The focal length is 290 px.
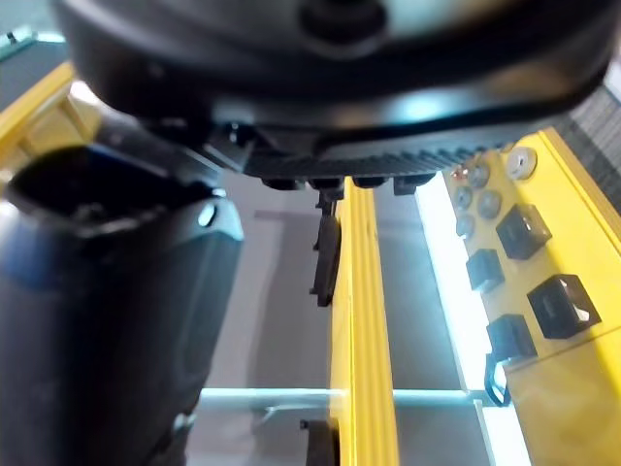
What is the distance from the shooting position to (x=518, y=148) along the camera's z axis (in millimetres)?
746

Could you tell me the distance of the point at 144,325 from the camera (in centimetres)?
5.5

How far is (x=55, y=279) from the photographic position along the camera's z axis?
0.04 meters

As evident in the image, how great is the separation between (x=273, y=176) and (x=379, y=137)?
2.7 cm

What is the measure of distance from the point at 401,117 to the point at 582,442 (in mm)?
811

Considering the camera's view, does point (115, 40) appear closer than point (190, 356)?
Yes

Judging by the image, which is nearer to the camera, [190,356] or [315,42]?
[315,42]

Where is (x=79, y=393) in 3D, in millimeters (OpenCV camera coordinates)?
(-41, 26, 50)

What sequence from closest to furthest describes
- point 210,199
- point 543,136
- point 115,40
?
point 115,40 < point 210,199 < point 543,136

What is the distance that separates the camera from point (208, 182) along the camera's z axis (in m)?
0.07

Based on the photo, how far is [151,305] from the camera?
2.15 inches

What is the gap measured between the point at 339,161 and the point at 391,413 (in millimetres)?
350

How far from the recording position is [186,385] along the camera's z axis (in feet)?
0.24

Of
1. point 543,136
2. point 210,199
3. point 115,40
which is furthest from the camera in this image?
point 543,136

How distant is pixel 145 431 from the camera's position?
0.07 meters

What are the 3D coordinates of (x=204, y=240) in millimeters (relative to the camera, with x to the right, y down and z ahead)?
(-23, 0, 61)

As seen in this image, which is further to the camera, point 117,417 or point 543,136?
point 543,136

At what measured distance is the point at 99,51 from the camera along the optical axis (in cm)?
4.6

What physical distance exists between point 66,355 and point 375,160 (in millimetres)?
66

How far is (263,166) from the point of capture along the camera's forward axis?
0.218ft

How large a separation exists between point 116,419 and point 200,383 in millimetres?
21

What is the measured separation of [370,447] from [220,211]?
0.33 meters

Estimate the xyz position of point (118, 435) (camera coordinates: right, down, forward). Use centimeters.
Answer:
(-4.2, 4.1, 6.2)
